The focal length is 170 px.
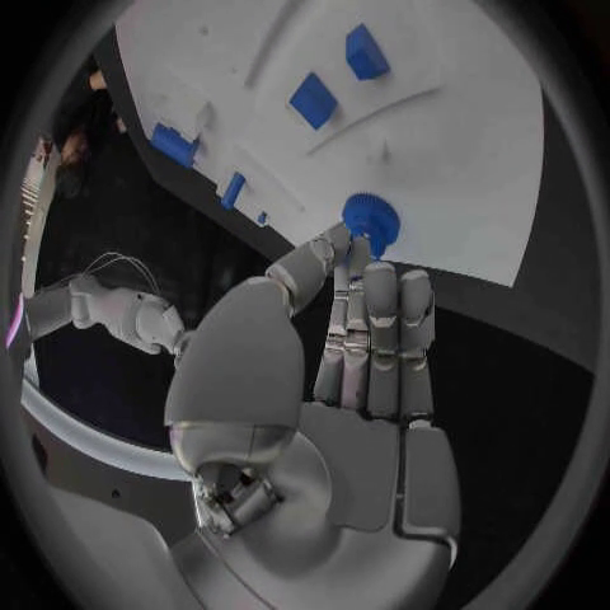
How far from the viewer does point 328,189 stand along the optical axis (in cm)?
16.4

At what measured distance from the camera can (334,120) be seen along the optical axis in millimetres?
85

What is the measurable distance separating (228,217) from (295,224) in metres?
0.287

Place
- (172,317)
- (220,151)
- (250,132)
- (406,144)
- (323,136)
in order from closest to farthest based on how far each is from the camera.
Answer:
(406,144), (323,136), (250,132), (220,151), (172,317)

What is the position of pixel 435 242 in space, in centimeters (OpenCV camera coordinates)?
(12.8, -5.1, 13.9)

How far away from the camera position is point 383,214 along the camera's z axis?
0.136m

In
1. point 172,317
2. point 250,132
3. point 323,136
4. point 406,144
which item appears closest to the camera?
point 406,144

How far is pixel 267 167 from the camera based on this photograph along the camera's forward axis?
0.169 metres

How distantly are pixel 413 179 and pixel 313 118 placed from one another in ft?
0.264

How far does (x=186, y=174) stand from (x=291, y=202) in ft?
0.956

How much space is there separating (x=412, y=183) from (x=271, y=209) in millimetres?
194

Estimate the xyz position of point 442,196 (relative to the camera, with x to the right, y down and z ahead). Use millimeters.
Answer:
(101, -65, 94)

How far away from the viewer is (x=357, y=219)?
154 mm

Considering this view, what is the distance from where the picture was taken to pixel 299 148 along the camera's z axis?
12.3 cm

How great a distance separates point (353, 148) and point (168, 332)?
42.8 centimetres

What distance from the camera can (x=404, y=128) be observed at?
2.82 inches

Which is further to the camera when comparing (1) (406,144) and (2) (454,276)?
(2) (454,276)

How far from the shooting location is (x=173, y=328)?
0.315 m

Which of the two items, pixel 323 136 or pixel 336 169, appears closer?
pixel 323 136

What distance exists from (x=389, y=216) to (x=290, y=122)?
4.14 inches

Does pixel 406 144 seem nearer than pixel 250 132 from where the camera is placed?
Yes

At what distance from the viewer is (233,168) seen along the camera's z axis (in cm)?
17.3

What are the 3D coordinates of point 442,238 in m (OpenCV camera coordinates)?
(0.129, -0.051, 0.128)
